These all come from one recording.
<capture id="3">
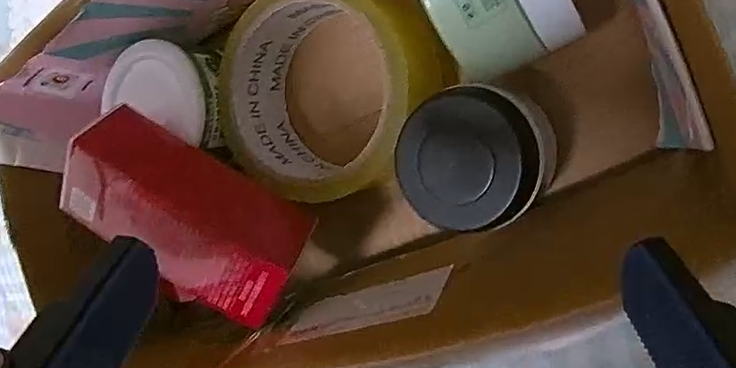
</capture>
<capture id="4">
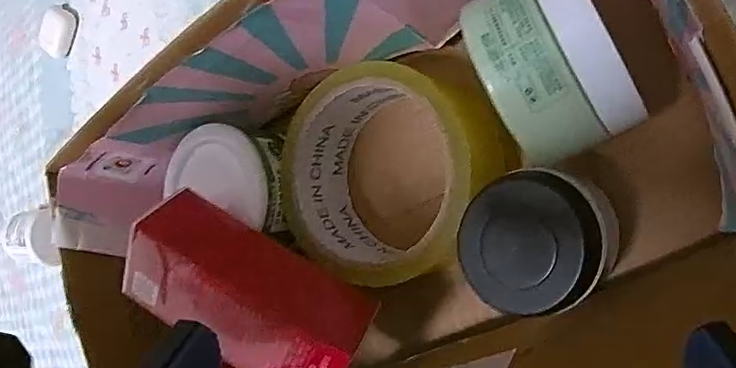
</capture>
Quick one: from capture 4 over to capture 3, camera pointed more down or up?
down
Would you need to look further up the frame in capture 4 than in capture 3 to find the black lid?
no
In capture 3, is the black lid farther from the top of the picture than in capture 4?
no
